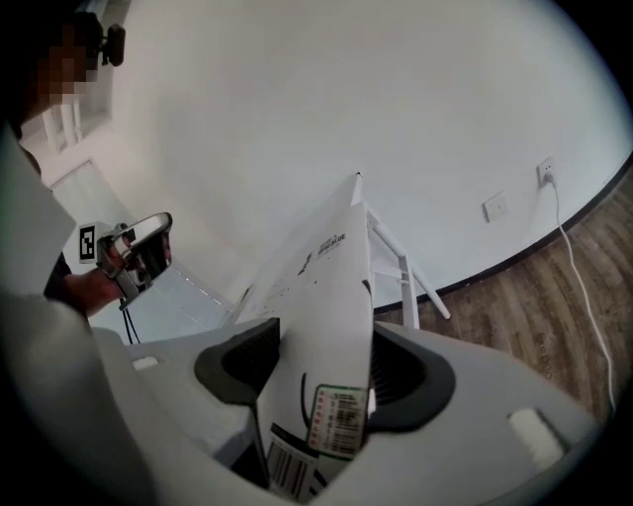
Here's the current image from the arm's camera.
The point at [332, 114] has a depth from the camera of 29.1 centimetres.
Looking through the camera, the point at [197, 171] is about 49.7 centimetres away.
The point at [268, 157] sits 41.0 centimetres from the camera.
Of the point at [390, 189] and the point at [445, 246], the camera is closer to the point at [390, 189].
The 3D distance between the point at [332, 114] and the point at [378, 192] comes to 24.6 centimetres.
Seen from the camera, the point at [270, 210] lies at a depth of 55.3 centimetres.
